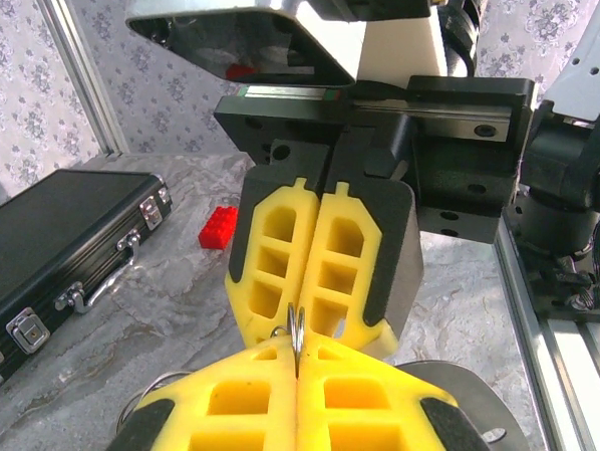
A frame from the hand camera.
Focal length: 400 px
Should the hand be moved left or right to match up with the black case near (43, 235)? For alignment with the black case, the direction of travel is left.
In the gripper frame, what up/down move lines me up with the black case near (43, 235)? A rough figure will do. The up/down offset of the black case near (43, 235) from the tool axis, in the end effector's frame, is 15 cm down.
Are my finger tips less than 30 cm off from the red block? No.
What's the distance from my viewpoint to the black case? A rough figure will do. Measured from the camera, the black case is 44 cm away.
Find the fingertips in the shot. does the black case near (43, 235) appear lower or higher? In the shot, the black case near (43, 235) appears higher than the fingertips.
